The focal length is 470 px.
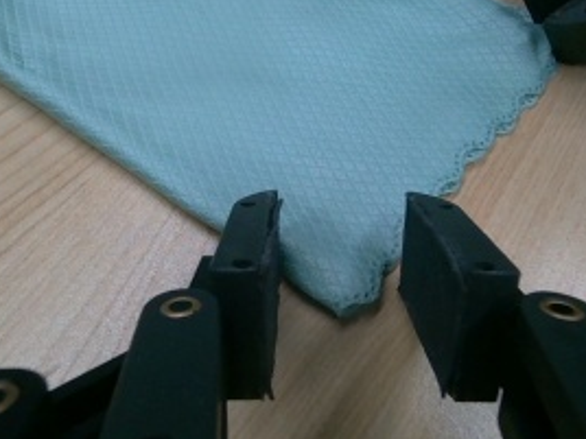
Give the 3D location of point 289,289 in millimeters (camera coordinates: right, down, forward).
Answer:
(-1, 16, 109)

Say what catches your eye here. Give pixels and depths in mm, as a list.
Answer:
- cloth [270, 75]: 140 mm

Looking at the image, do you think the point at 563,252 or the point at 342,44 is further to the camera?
the point at 342,44

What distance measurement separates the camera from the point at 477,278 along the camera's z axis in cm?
6.4

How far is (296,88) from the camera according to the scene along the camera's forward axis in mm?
137

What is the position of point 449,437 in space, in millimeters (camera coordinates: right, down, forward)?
(31, 44, 95)

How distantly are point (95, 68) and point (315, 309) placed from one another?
0.317 ft

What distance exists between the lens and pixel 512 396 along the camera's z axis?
6.4cm

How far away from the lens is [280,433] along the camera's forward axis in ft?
0.313

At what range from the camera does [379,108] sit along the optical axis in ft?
0.441

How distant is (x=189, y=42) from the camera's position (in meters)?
0.146

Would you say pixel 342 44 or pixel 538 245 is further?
pixel 342 44

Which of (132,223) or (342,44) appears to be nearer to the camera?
(132,223)

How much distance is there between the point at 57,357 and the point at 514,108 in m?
0.134

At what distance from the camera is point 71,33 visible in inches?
5.78

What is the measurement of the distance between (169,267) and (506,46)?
121 millimetres

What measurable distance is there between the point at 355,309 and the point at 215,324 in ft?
0.156

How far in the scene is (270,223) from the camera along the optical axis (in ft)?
0.286
